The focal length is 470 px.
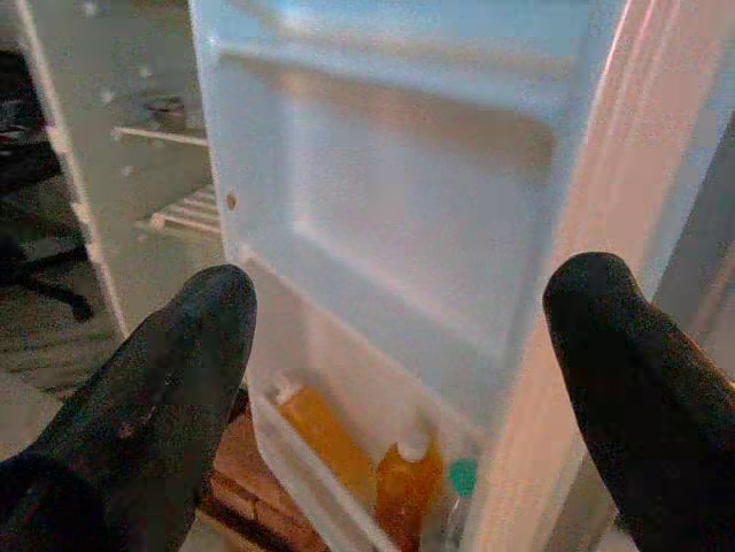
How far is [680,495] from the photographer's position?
65mm

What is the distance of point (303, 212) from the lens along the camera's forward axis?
1.402ft

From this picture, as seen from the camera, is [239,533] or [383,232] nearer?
[383,232]

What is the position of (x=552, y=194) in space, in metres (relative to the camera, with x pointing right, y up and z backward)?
(0.071, 0.030, -0.179)

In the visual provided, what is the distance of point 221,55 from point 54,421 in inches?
13.23

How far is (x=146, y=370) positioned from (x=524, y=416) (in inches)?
8.36

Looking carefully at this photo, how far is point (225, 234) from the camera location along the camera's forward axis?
0.412 meters

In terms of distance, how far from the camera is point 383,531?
1.423 feet

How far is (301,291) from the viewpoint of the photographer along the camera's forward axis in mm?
393

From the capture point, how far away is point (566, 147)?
0.176m

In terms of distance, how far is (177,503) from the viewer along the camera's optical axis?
0.223 ft

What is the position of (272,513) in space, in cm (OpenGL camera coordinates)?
(-14.5, -36.1, -69.2)

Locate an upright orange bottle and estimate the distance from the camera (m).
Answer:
[404,489], 0.414 m

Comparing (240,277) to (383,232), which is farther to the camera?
(383,232)

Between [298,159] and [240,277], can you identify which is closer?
[240,277]

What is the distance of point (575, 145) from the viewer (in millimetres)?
173

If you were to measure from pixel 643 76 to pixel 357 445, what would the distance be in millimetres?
438
